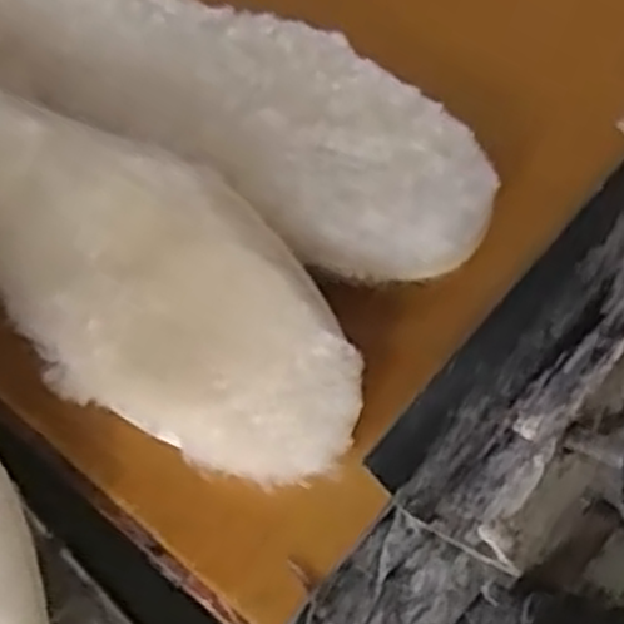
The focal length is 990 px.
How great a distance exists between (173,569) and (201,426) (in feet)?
0.184

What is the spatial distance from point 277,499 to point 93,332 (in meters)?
0.094

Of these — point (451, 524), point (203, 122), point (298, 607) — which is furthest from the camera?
point (203, 122)

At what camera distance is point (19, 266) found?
395 mm

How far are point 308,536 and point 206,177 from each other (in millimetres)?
143

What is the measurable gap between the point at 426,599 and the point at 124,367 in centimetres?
14.5

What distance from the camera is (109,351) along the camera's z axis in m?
0.382

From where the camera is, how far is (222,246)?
372 mm

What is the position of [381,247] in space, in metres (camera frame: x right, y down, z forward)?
(0.027, -0.024, 0.375)

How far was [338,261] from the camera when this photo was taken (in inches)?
15.03

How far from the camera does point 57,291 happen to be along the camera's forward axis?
0.388 metres

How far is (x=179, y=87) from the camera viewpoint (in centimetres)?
41.0

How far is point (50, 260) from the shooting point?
39.1cm

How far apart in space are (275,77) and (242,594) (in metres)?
0.204

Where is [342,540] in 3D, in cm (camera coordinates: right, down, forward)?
(1.1, 8.6, 36.6)

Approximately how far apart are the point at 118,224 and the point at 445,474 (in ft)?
0.512

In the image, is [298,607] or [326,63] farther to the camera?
[326,63]

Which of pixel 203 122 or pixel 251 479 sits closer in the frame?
pixel 251 479

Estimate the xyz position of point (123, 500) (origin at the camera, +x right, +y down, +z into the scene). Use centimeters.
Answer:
(-7.3, 7.3, 38.5)

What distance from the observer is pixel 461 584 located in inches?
14.48

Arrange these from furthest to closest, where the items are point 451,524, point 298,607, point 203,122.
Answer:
point 203,122, point 298,607, point 451,524

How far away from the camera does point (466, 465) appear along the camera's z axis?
1.082ft
